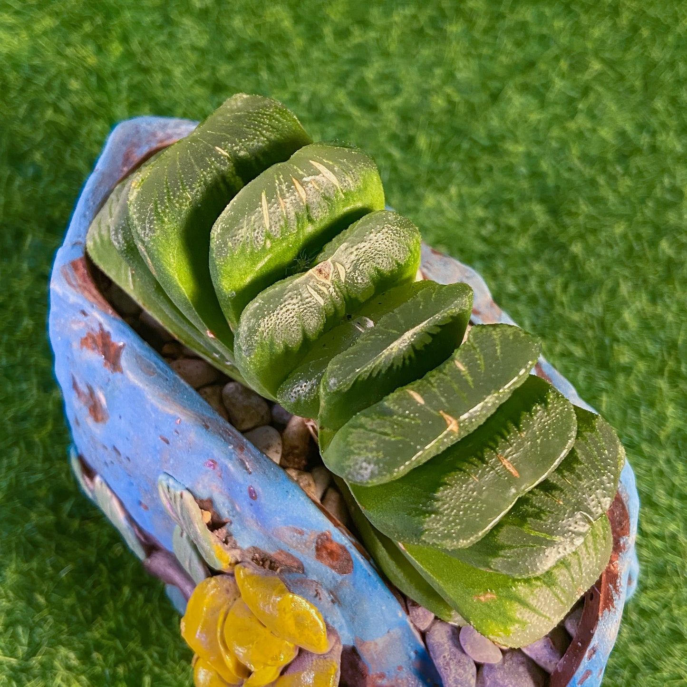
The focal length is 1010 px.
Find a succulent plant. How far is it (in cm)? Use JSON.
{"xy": [372, 366], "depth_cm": 13.3}
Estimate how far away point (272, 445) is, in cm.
17.1
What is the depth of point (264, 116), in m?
0.16
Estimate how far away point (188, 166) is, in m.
0.15
